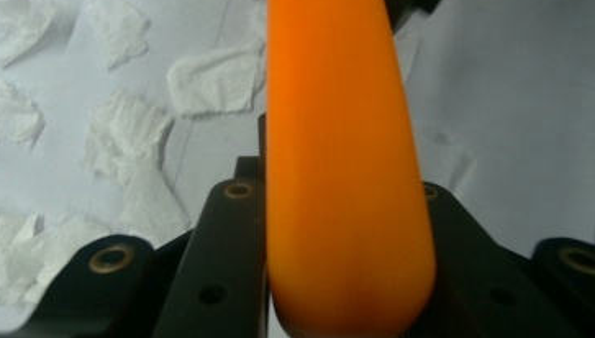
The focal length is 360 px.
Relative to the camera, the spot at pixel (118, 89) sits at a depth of 8.1 inches.
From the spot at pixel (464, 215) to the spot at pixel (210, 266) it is 2.2 inches.
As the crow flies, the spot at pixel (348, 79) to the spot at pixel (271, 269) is 1.6 inches.
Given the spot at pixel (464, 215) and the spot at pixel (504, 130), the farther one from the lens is the spot at pixel (504, 130).
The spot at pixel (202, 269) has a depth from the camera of 2.4 inches.
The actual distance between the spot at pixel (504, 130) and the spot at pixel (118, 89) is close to 8.2 inches.
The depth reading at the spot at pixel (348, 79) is 2.8 inches.
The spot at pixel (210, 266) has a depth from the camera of 2.4 inches.
